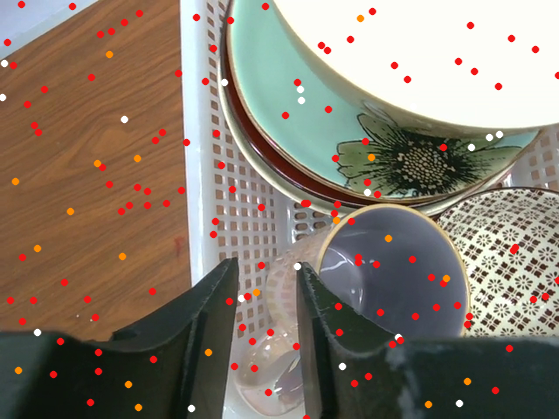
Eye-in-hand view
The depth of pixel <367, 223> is 0.191 m.
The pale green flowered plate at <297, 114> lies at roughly 0.202 m from the camera.
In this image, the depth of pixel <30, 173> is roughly 0.380 m.
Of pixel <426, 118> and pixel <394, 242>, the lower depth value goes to pixel <426, 118>.
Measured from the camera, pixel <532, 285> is 0.220 m away.
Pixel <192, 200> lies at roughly 0.217 m from the camera.
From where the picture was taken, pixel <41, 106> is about 0.384 m away.
